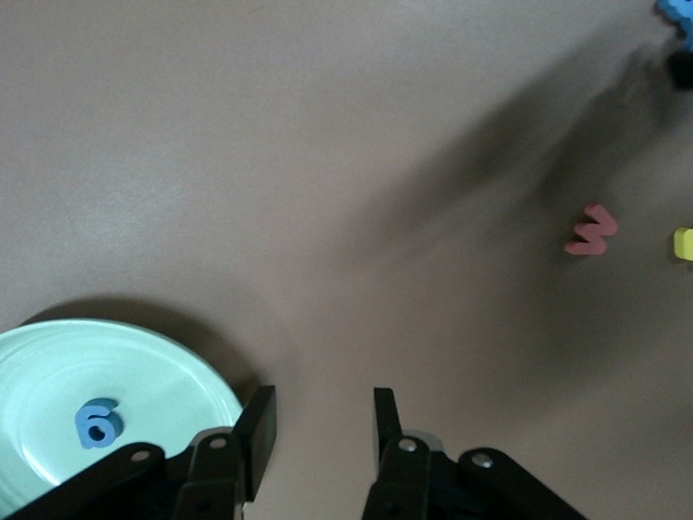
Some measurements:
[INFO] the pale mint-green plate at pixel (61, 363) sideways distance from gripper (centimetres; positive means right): -17.5
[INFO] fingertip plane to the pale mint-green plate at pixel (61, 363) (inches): 4.0
